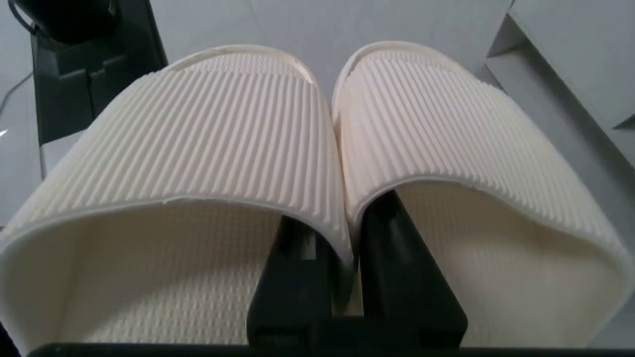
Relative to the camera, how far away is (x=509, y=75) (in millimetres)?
724

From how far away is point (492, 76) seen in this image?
0.717 meters

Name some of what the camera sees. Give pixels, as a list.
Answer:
- cream slippers (238, 129)

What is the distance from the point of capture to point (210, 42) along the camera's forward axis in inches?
35.83
